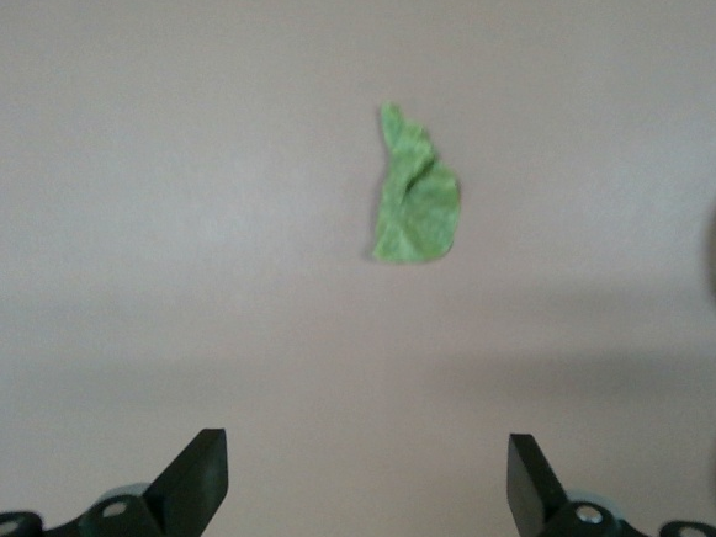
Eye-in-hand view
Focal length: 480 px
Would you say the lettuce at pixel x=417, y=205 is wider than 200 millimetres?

No

